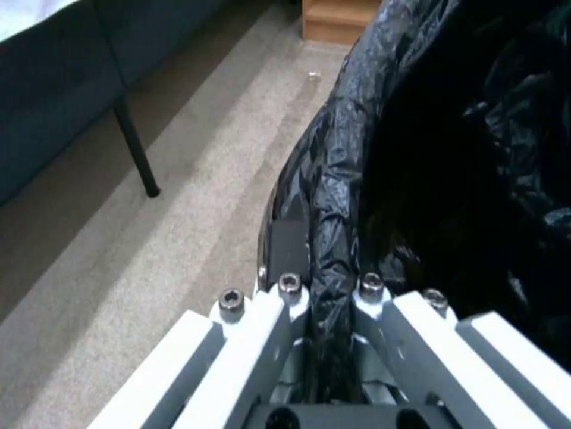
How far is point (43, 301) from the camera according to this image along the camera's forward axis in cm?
50.5

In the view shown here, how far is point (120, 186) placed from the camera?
2.164 feet

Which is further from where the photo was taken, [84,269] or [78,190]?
[78,190]

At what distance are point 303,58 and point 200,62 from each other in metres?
0.346

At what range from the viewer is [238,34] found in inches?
42.83

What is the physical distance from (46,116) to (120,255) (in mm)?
226

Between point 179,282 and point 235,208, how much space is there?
0.159m

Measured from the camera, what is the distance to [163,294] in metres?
0.503

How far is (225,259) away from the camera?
53.6 cm

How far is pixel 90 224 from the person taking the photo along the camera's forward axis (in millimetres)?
599

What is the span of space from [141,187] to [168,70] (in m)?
0.439

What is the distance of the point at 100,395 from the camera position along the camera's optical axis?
1.370 ft

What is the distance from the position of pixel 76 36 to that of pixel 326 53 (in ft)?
2.427

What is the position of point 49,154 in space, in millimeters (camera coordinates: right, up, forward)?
(-337, 65, 410)

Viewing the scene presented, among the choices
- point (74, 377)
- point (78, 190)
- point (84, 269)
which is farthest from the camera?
point (78, 190)

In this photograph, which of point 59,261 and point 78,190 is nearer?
point 59,261

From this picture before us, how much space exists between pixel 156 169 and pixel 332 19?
0.686 meters

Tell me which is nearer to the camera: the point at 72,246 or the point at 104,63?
the point at 104,63

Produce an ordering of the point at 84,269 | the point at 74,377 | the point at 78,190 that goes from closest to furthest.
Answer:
1. the point at 74,377
2. the point at 84,269
3. the point at 78,190

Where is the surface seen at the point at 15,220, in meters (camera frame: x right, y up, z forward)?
(-0.575, -0.009, 0.613)

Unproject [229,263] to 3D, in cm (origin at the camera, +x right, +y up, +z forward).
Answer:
(-10.1, -6.6, 53.1)

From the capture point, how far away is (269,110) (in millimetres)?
798

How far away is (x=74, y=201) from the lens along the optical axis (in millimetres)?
639
